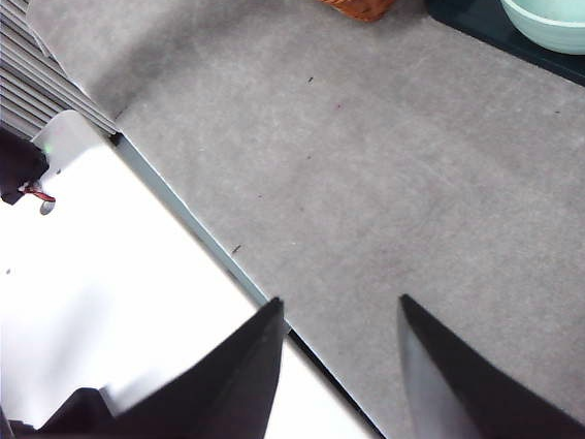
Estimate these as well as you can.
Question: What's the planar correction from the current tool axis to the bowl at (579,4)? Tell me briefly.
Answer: You'd move 17.0 centimetres to the right and 8.1 centimetres up.

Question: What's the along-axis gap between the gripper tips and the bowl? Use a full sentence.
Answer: Along where the gripper points, the separation between its tips and the bowl is 25.3 centimetres.

